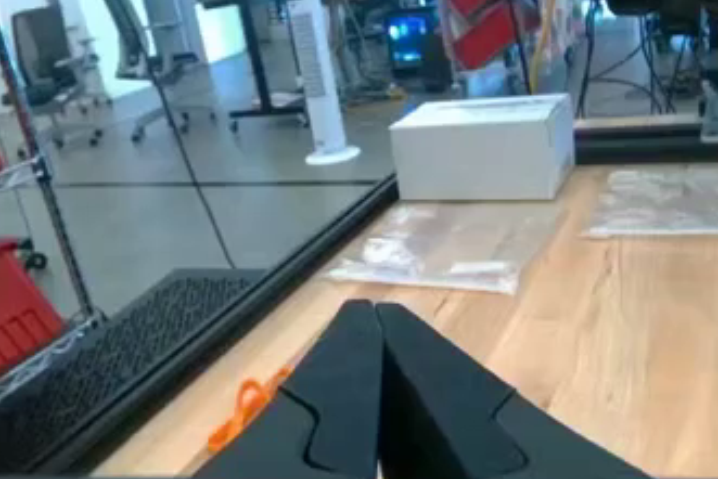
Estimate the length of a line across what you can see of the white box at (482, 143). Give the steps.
Actual size ≈ 9.8 cm
Edges: (481, 99), (484, 197)
Size in the image = √((484 - 481)² + (197 - 99)²) = 98 px
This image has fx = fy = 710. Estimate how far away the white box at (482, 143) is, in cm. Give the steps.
Distance from the camera = focal length · actual size / size in the image = 710 · 9.8 / 98 = 71.0 cm
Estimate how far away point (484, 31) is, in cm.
367.4
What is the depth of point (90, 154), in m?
4.918
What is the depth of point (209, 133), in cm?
489.9
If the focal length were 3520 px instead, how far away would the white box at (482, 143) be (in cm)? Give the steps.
Distance from the camera = focal length · actual size / size in the image = 3520 · 9.8 / 98 = 352.0 cm
